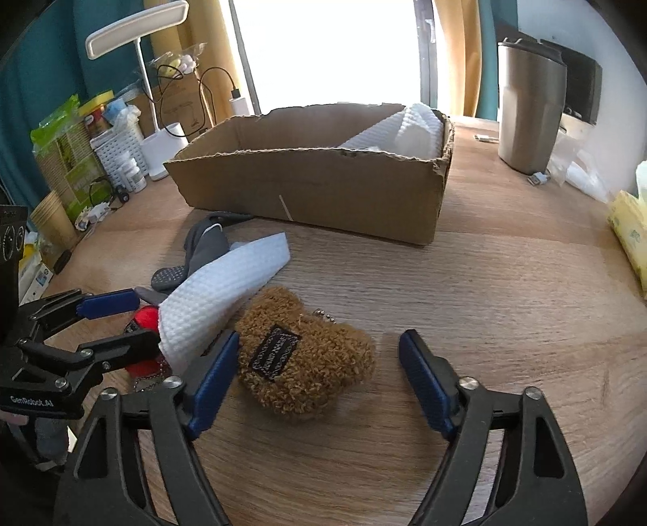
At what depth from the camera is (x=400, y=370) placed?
11.5 centimetres

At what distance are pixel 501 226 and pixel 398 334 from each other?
0.132 meters

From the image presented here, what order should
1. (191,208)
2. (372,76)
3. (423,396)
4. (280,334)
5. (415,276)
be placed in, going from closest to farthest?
1. (423,396)
2. (280,334)
3. (415,276)
4. (191,208)
5. (372,76)

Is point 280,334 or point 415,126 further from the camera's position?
point 415,126

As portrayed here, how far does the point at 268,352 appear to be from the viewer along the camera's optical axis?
106 millimetres

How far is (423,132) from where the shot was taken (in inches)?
6.15

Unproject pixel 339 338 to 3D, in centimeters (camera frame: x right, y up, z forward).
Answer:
(0.9, -3.2, 10.5)

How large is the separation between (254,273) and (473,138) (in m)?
0.357

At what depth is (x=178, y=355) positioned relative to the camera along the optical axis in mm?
107

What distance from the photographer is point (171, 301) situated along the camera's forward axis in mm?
127

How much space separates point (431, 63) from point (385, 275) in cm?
121.5

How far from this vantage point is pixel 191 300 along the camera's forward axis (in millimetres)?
125

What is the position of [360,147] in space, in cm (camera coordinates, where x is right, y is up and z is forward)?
(4.1, 11.4, 22.3)

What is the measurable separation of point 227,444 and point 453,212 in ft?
0.751

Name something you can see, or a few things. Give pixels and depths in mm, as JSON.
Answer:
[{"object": "brown fuzzy plush pouch", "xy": [303, 356], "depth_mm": 102}]

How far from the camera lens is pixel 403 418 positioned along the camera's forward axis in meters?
0.098

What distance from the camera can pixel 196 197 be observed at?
0.233 meters

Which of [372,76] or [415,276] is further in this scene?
[372,76]
